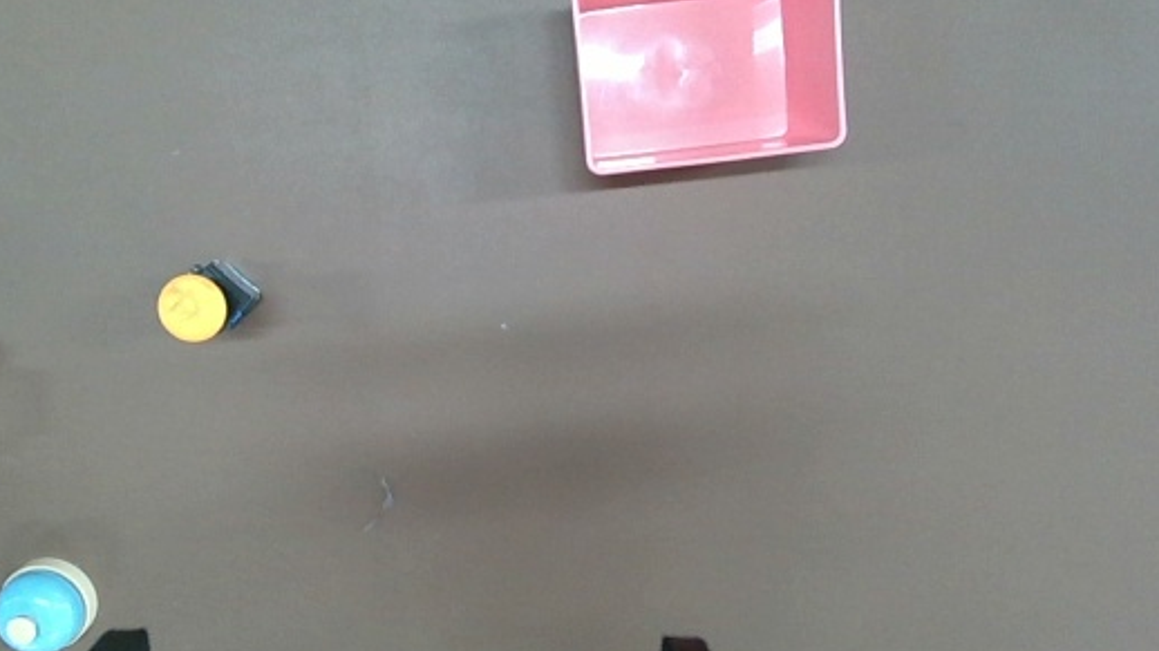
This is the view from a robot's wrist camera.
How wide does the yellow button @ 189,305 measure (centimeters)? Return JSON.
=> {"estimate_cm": 4}
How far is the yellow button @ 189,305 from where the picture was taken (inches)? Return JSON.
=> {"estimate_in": 19}
